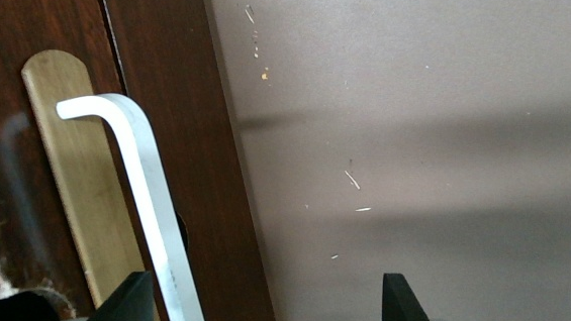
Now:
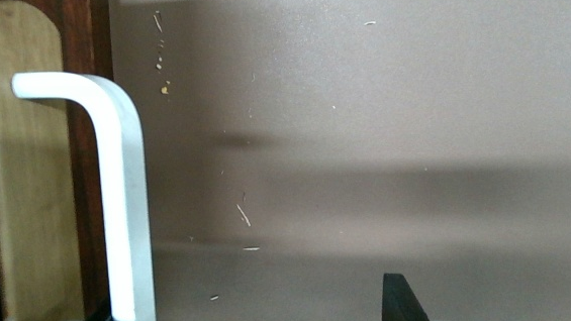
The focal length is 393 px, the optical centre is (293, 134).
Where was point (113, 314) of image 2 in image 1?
moved
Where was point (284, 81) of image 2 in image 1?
[375, 49]
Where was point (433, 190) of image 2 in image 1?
[538, 132]
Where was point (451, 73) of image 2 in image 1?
[546, 13]
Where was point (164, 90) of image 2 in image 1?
[264, 76]
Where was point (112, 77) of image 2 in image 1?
[217, 72]
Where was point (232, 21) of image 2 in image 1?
[318, 2]
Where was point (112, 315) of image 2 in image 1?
moved
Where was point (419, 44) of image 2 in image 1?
out of view
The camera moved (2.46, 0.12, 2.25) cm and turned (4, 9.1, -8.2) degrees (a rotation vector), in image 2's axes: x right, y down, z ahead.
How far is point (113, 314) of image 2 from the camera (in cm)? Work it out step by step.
Match in image 1: it moved, so can't triangulate
Depth by eye: about 11.8 cm
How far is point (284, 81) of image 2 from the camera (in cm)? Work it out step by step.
Match in image 1: (375, 49)
Lens distortion: small
Without the rotation = (375, 49) rotated by (-4, -9.1, 8.2) degrees = (320, 87)
Parallax in x = 320 - 284 = 36 px
Pixels from centre = 320 - 293 = 27 px
Depth = (focal length * move right - pixels from centre * move ahead) / parallax = (393 * 2.46 - 27 * 2.25) / 36 = (966.78 - 60.75) / 36 = 906.03 / 36 = 25.2 cm
